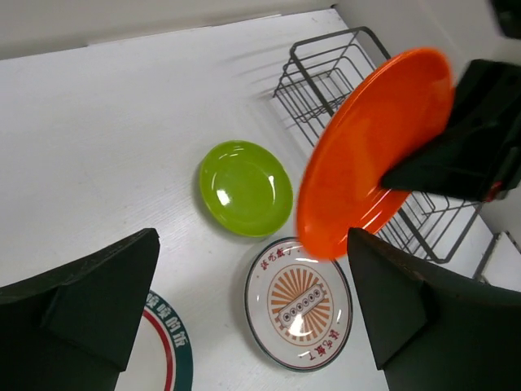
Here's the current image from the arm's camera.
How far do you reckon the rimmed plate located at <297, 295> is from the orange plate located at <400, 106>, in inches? It comes to 12.6 in.
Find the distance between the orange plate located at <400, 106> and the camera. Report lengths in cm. About 20.2 cm from the camera.
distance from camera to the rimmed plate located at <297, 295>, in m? The camera is 0.453 m from the rimmed plate located at <297, 295>.
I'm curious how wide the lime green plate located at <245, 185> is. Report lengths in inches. About 5.8 in across.
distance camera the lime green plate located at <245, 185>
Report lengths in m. 0.476 m or so.
